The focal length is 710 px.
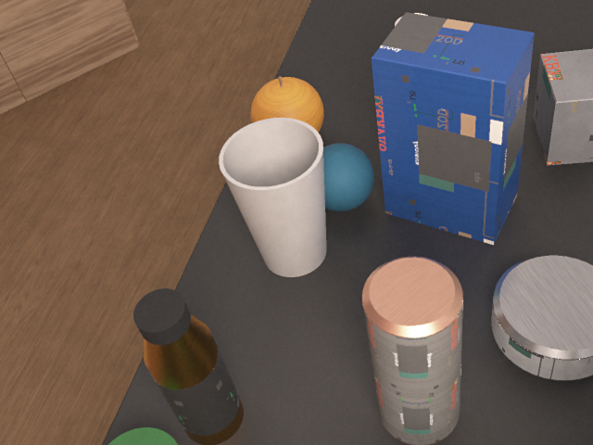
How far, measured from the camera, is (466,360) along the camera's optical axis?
49.4 centimetres

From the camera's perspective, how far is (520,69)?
466 millimetres

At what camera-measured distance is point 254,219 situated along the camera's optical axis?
51.3 cm

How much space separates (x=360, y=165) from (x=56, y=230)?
1138 mm

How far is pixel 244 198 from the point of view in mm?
496

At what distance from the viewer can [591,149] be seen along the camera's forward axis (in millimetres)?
589

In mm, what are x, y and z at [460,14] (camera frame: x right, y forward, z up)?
(178, 773, 226)

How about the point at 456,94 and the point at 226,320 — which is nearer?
the point at 456,94

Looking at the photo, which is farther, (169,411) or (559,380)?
(169,411)

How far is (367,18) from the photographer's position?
2.613 ft

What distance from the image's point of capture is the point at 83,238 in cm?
152.2

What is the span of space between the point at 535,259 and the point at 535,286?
0.077 ft

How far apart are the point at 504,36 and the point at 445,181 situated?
4.44 inches

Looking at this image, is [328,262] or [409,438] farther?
[328,262]

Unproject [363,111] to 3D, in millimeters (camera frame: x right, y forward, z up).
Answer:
(65, 689, 107)

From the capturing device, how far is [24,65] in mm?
1839

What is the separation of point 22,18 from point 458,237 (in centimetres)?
153.6
